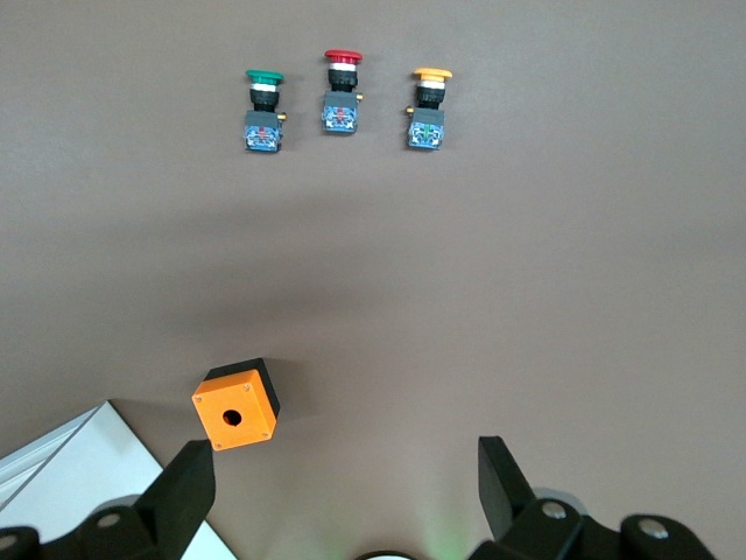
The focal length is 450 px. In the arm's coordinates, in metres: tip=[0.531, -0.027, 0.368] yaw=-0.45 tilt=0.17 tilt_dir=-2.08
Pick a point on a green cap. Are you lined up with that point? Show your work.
Green cap: at (260, 76)
Spot straight below the gripper: (366, 242)
Gap right in the picture ≈ -0.101 m
Gap up in the picture ≈ 0.174 m
Picture right, in the arm's axes = (cos(yaw), sin(yaw)) = (cos(-0.45), sin(-0.45)) = (0.900, -0.435)
Picture up, in the arm's axes = (-sin(yaw), cos(yaw)) = (0.435, 0.900)
Move = gap right × picture right + gap up × picture up = -0.101 × (0.900, -0.435) + 0.174 × (0.435, 0.900) = (-0.015, 0.201) m
Target = tip + move = (0.531, -0.027) + (-0.015, 0.201) = (0.516, 0.174) m
Distance to move = √((-0.015)² + 0.201²) = 0.202 m
Lined up (within 0.02 m)? 0.202 ≥ 0.02, so no
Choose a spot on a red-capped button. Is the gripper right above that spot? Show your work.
Red-capped button: at (347, 57)
Spot straight below the gripper: (366, 242)
Gap right in the picture ≈ -0.015 m
Gap up in the picture ≈ 0.190 m
Picture right, in the arm's axes = (cos(yaw), sin(yaw)) = (cos(-0.45), sin(-0.45)) = (0.900, -0.435)
Picture up, in the arm's axes = (-sin(yaw), cos(yaw)) = (0.435, 0.900)
Move = gap right × picture right + gap up × picture up = -0.015 × (0.900, -0.435) + 0.190 × (0.435, 0.900) = (0.069, 0.178) m
Target = tip + move = (0.531, -0.027) + (0.069, 0.178) = (0.600, 0.151) m
Distance to move = √(0.069² + 0.178²) = 0.191 m
Lined up (within 0.02 m)? 0.191 ≥ 0.02, so no
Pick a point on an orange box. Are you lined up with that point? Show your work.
Orange box: at (237, 403)
Spot straight below the gripper: (366, 242)
Gap right in the picture ≈ -0.147 m
Gap up in the picture ≈ -0.170 m
Picture right, in the arm's axes = (cos(yaw), sin(yaw)) = (cos(-0.45), sin(-0.45)) = (0.900, -0.435)
Picture up, in the arm's axes = (-sin(yaw), cos(yaw)) = (0.435, 0.900)
Move = gap right × picture right + gap up × picture up = -0.147 × (0.900, -0.435) + (-0.170) × (0.435, 0.900) = (-0.206, -0.089) m
Target = tip + move = (0.531, -0.027) + (-0.206, -0.089) = (0.325, -0.116) m
Distance to move = √((-0.206)² + (-0.089)²) = 0.224 m
Lined up (within 0.02 m)? 0.224 ≥ 0.02, so no
